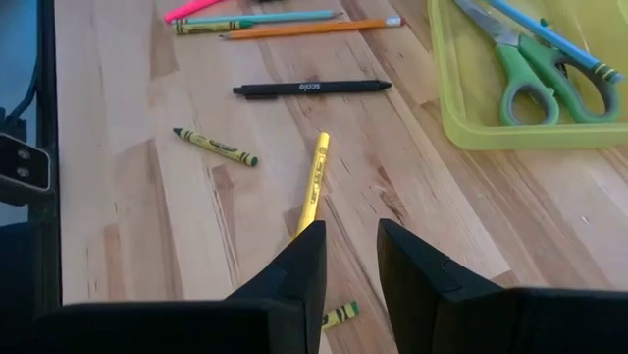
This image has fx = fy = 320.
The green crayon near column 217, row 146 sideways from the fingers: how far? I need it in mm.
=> left 99
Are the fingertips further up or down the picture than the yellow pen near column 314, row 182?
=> down
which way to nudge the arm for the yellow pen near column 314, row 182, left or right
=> left
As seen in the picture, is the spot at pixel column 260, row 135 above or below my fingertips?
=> above
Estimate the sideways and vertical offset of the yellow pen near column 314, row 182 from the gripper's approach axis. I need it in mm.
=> left 15 and down 33
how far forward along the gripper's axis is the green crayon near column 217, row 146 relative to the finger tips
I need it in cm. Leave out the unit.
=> 17.1
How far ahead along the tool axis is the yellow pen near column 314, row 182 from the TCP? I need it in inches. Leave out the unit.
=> 5.3
